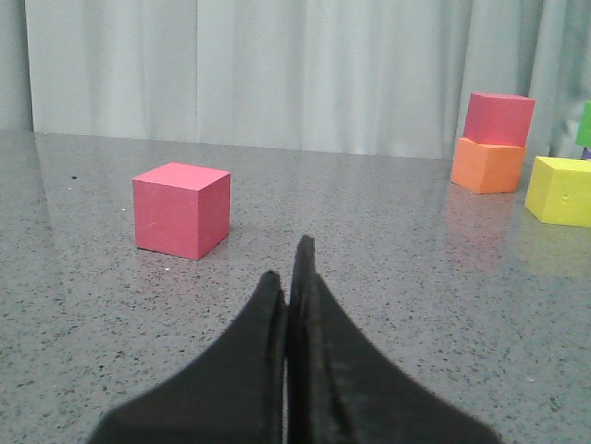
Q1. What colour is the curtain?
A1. Pale whitish grey

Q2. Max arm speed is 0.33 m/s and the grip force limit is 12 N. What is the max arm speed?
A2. The max arm speed is 0.33 m/s.

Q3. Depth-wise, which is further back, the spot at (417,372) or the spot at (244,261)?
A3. the spot at (244,261)

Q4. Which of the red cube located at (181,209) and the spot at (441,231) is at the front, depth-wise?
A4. the red cube located at (181,209)

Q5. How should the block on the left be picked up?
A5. Grip opposite sides and lift straight up

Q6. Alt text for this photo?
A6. Brightly coloured blocks sit on a speckled grey surface in front of a pale curtain, with a dark pointed gripper in the foreground.

